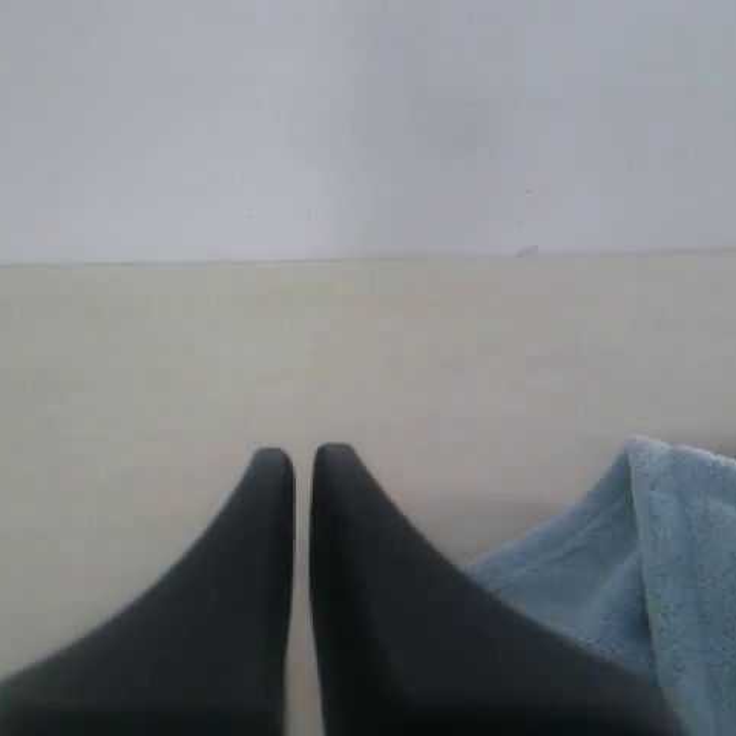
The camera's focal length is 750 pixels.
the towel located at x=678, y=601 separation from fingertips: 29.9 centimetres
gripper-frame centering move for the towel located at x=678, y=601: right by 17.0 centimetres; down by 16.5 centimetres
